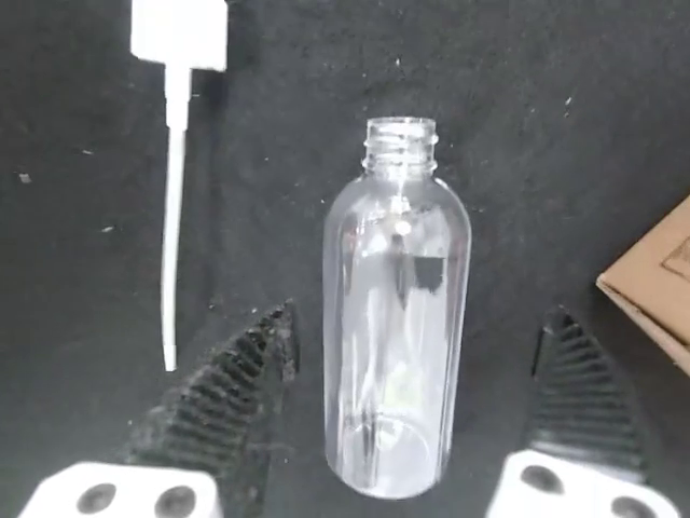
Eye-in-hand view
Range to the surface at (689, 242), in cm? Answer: roughly 14.6 cm
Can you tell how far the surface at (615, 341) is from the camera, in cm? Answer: roughly 17.7 cm
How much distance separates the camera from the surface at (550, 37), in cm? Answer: roughly 14.3 cm
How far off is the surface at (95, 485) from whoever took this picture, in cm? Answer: roughly 7.6 cm
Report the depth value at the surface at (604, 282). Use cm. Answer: roughly 16.5 cm
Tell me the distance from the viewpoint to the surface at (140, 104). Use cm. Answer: roughly 14.5 cm
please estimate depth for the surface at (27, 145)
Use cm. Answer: roughly 14.8 cm
